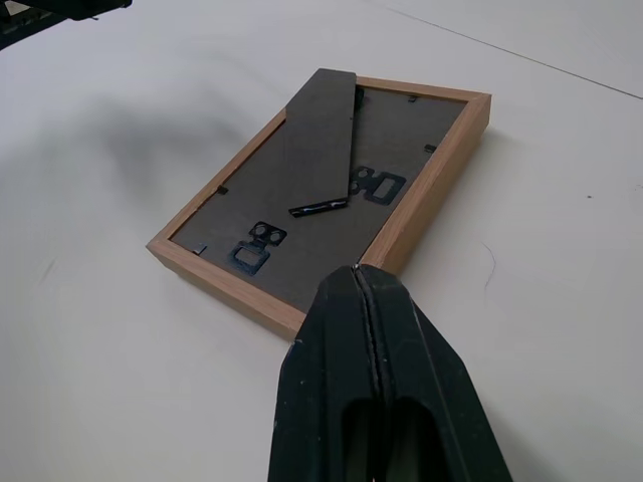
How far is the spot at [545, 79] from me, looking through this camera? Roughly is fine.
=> About 10 inches.
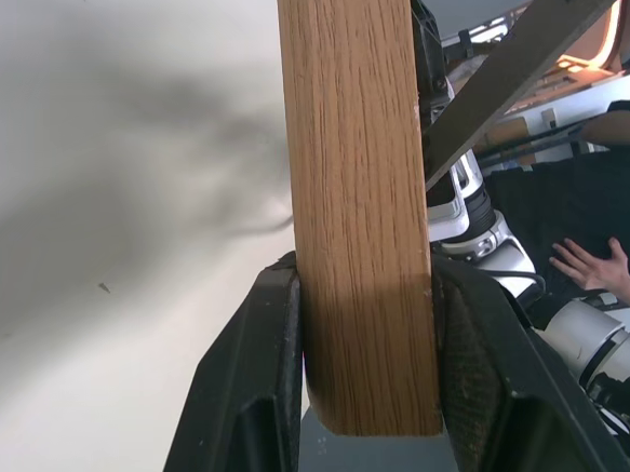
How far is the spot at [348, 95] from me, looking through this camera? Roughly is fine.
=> About 3 inches.
